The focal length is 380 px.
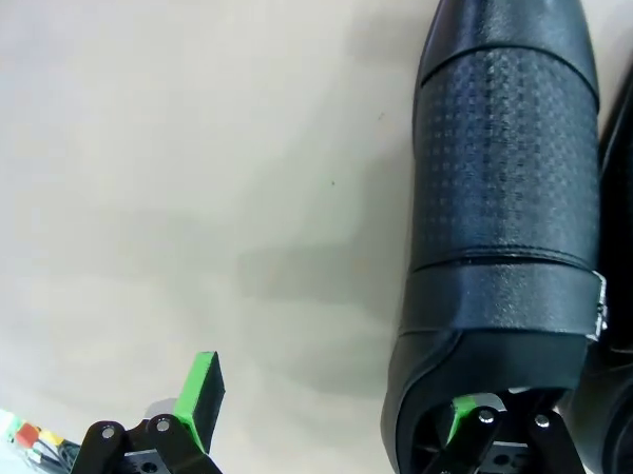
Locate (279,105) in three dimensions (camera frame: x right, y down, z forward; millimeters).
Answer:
(-17, -61, 170)

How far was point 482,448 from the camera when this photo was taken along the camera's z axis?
0.076m

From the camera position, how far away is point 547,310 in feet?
0.333

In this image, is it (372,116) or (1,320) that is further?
(1,320)

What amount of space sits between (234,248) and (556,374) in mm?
161

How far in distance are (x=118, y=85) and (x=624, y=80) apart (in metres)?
0.266

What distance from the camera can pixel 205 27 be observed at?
0.515 feet

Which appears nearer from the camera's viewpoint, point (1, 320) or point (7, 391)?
point (1, 320)

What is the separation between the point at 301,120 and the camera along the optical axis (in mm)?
172

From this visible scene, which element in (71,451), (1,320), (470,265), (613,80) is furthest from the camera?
(71,451)

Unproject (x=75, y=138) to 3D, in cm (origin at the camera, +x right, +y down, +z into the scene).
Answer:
(-13.7, -5.7, 18.2)

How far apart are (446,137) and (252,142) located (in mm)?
92

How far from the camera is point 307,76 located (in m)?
0.163

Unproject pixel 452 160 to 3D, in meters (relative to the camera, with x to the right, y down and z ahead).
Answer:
(0.047, -0.027, 0.125)

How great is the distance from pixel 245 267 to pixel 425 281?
0.108 m

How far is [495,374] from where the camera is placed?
10.1 cm

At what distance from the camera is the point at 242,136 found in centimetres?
17.7

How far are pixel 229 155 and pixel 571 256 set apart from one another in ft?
0.503

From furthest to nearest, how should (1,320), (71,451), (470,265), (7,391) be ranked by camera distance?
(71,451) > (7,391) > (1,320) > (470,265)

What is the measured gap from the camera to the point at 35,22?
0.155m

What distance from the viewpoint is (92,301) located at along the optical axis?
22.5 centimetres

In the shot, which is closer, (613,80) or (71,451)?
(613,80)

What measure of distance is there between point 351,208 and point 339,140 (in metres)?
0.034
